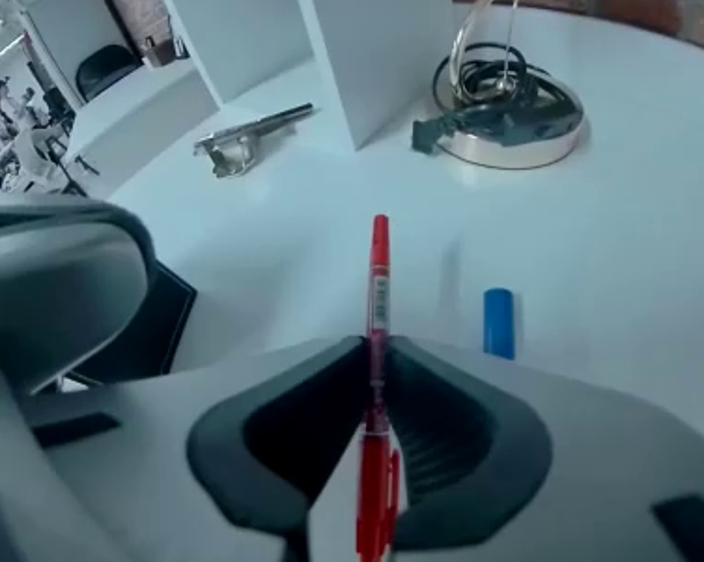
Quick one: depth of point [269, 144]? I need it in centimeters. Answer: 28.3
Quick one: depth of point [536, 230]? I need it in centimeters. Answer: 16.2
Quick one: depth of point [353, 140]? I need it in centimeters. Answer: 23.0
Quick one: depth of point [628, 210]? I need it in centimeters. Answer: 14.4
